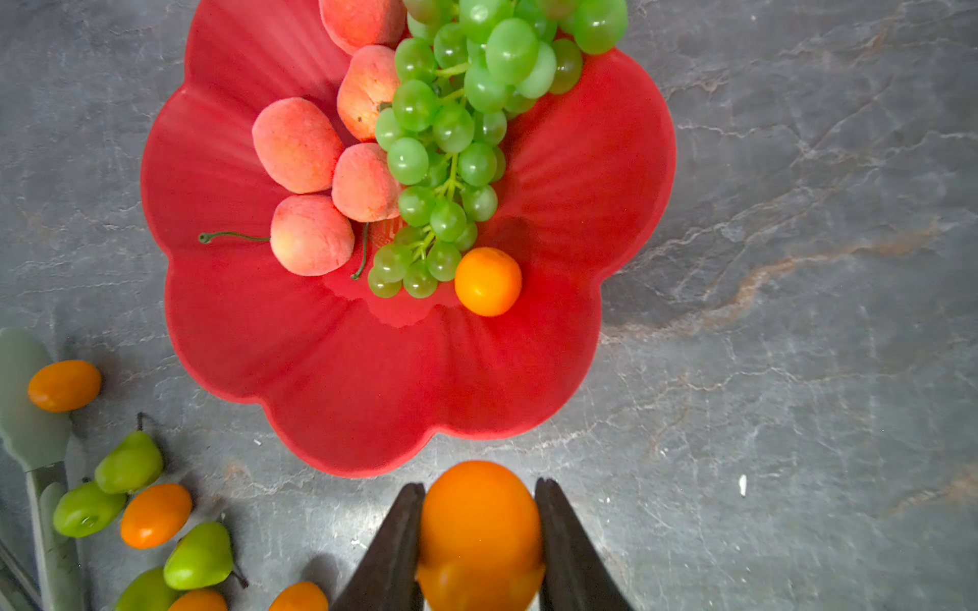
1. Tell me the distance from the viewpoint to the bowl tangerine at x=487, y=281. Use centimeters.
Roughly 15.9cm from the viewpoint.
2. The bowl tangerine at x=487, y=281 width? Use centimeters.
I'd say 3.2cm.
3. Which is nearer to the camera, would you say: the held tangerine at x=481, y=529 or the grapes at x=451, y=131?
The held tangerine.
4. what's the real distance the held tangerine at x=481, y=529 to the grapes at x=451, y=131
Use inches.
approx 5.5in
